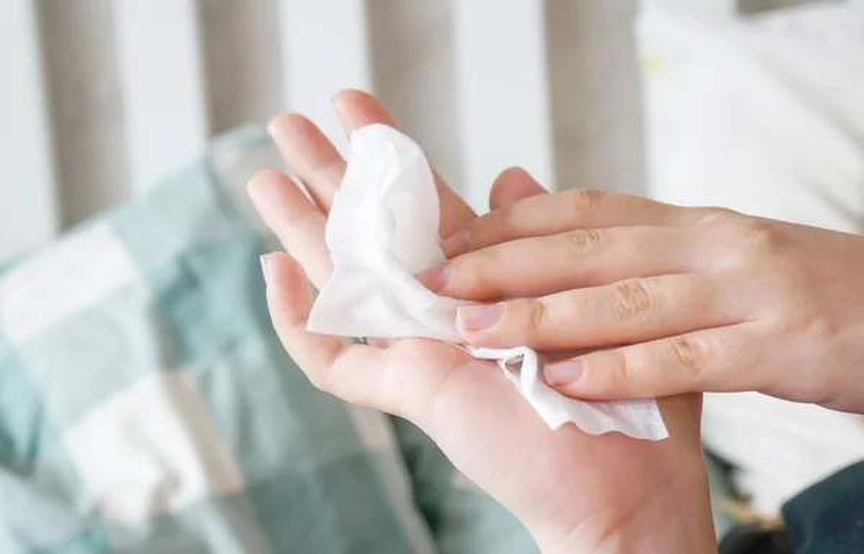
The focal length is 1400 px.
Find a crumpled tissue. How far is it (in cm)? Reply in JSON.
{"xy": [401, 302], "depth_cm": 44.8}
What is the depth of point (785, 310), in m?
0.451
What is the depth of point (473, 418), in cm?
43.1
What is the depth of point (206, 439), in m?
0.598
